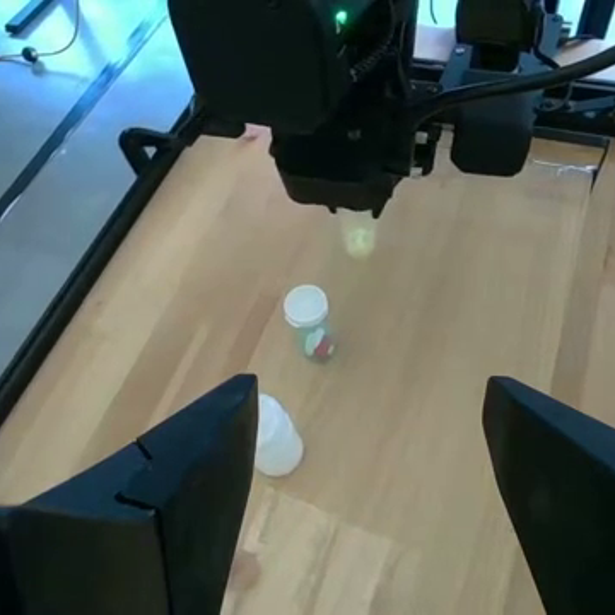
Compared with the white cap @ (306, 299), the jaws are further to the right in the image.
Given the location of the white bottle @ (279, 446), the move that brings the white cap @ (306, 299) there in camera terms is 1 cm left, 8 cm down and 2 cm back.
